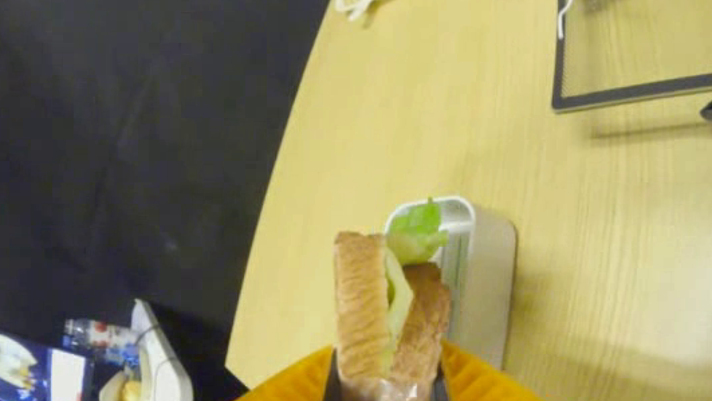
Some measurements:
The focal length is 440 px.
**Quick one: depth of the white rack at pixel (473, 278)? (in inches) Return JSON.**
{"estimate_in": 8.1}

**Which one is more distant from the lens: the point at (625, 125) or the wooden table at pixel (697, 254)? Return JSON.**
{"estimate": "point at (625, 125)"}

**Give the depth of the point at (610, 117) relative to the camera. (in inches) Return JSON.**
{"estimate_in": 8.6}

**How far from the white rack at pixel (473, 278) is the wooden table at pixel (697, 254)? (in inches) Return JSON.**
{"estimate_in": 4.4}

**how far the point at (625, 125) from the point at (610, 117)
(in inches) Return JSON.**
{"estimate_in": 0.5}

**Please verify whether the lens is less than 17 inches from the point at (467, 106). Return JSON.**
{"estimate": true}

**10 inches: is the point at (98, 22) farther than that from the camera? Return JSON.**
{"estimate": true}

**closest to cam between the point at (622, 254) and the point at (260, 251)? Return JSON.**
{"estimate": "point at (622, 254)"}

